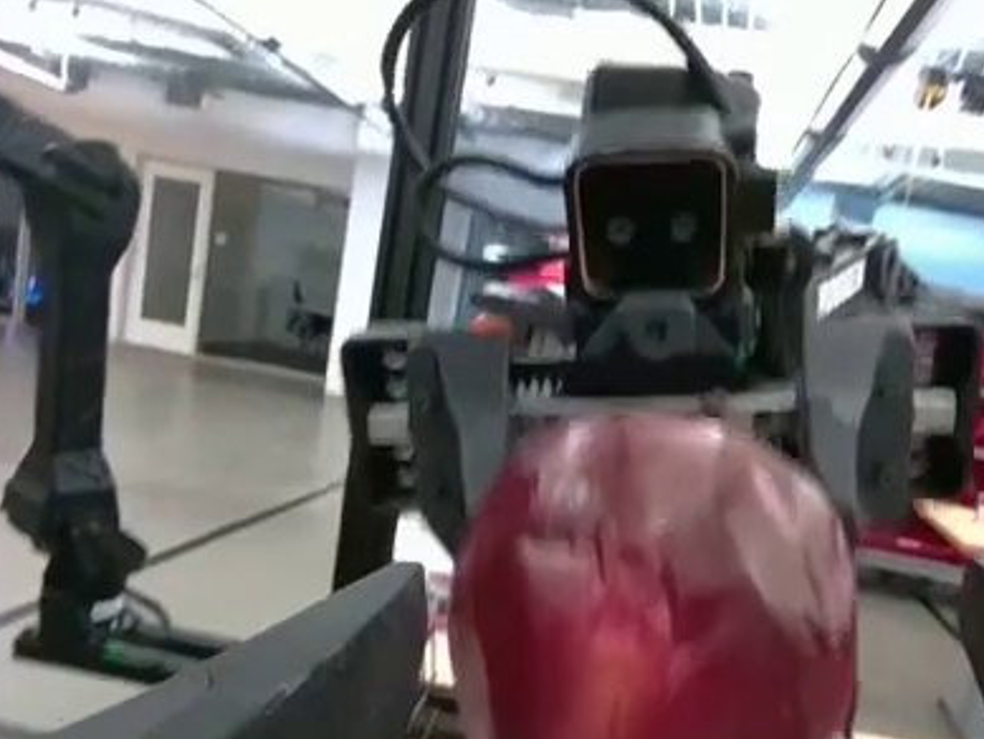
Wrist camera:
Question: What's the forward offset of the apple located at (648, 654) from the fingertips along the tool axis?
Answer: 1.1 cm forward.

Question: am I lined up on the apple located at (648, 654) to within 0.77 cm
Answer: No.

